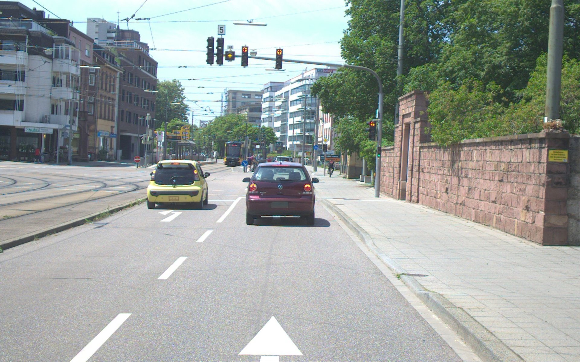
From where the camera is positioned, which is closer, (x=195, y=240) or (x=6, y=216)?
(x=195, y=240)

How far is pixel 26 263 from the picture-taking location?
1458 centimetres

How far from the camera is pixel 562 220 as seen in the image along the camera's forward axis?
703 inches

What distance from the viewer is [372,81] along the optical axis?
51.1 m

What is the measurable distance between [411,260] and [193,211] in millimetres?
13369

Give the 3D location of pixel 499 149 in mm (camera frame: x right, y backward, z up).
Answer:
(4650, -22793, 606)

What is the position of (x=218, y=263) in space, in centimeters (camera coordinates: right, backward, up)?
(-100, -1490, -124)

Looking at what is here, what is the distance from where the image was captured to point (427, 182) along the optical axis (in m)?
34.2

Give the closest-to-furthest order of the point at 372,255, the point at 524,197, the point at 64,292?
the point at 64,292 < the point at 372,255 < the point at 524,197

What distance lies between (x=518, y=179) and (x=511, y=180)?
670 millimetres

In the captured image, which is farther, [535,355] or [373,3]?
[373,3]

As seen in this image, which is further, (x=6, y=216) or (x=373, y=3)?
(x=373, y=3)

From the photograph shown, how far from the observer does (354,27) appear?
56170 millimetres

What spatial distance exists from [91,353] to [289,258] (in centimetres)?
799

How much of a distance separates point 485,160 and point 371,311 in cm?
1453

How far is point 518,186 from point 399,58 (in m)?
32.2

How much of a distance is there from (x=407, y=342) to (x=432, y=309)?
6.55 feet

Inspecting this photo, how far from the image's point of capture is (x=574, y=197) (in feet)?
58.4

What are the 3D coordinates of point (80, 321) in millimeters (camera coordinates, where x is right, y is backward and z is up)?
(-1933, -9627, -1331)

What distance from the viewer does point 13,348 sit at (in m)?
8.23

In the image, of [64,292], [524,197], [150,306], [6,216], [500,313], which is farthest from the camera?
[6,216]

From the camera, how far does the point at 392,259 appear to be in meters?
15.6

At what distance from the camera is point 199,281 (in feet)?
42.0
